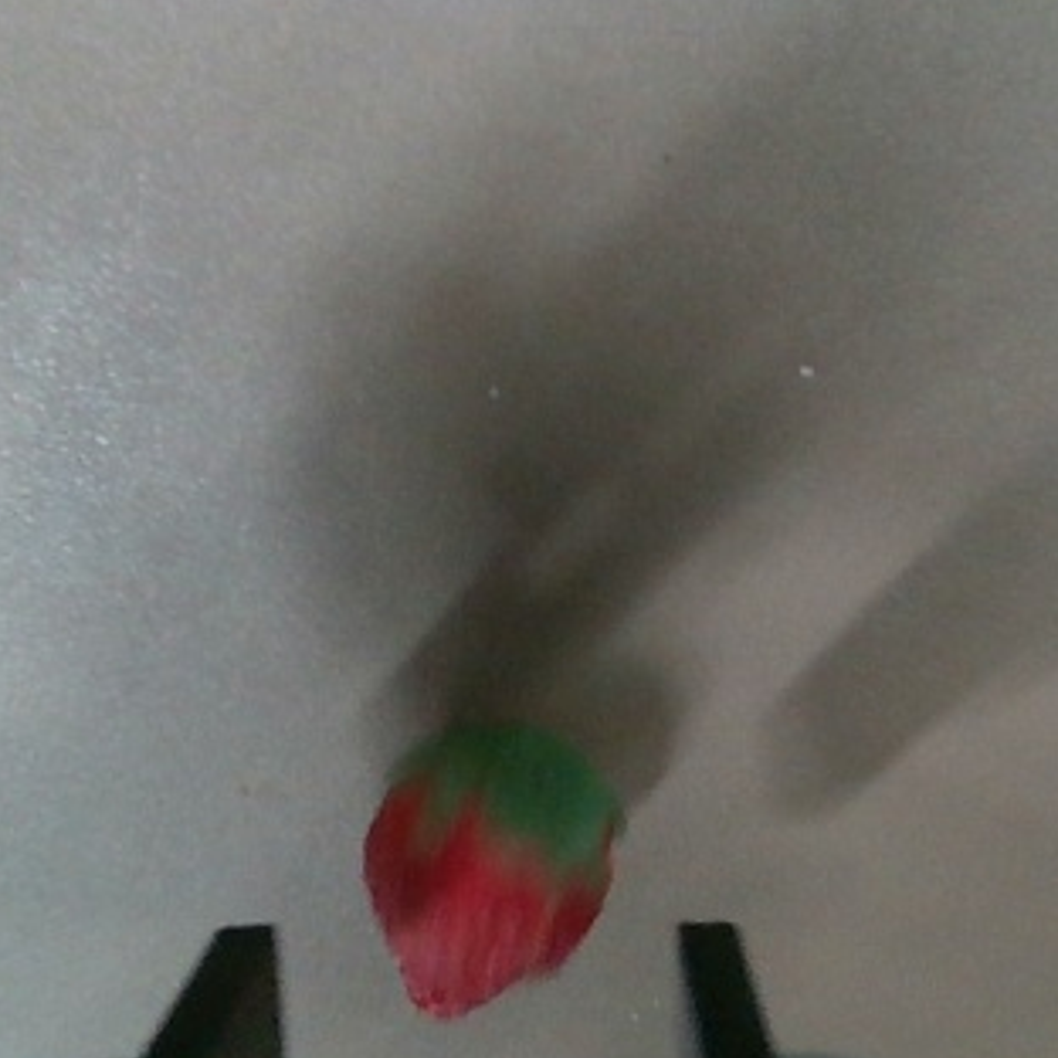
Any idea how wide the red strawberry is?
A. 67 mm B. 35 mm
B. 35 mm
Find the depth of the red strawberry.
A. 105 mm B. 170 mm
B. 170 mm
